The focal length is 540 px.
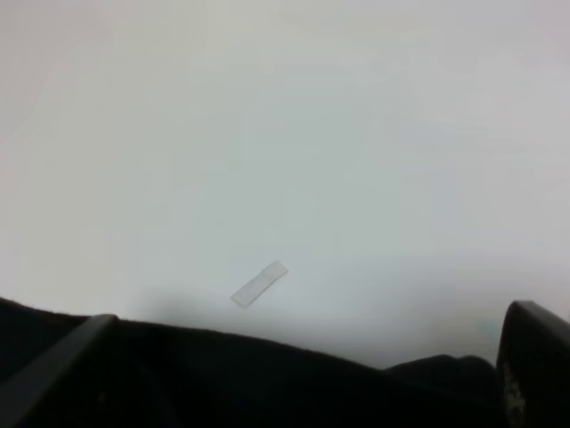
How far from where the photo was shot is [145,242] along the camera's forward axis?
0.264 m

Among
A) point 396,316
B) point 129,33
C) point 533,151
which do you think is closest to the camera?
point 396,316

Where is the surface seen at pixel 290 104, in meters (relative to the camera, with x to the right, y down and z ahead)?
(0.004, -0.064, 0.327)

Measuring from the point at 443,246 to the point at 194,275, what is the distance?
4.62 inches

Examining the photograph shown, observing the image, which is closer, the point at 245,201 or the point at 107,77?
the point at 245,201

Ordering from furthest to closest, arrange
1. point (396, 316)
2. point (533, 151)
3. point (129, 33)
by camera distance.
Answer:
1. point (129, 33)
2. point (533, 151)
3. point (396, 316)

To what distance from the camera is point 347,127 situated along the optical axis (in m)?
0.313

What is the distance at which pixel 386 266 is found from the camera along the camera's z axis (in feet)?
0.824

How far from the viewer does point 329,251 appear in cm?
25.8

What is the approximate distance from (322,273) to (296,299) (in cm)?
1.9

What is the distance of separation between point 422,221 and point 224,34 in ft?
0.652

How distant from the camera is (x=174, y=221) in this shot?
0.272 meters

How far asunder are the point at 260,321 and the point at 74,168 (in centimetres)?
13.8

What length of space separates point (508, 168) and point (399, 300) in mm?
104

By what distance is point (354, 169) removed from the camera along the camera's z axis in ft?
0.953

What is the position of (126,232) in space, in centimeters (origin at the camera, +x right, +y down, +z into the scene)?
(-7.8, 1.1, 26.8)

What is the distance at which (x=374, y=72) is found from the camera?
34.5 cm

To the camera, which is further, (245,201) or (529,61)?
(529,61)

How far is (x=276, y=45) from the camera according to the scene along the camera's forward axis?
1.199 ft

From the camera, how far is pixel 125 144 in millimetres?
307

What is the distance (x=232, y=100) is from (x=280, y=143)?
0.158 ft

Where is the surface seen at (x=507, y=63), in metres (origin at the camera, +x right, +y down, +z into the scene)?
(0.142, -0.094, 0.348)

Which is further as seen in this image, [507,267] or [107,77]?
[107,77]
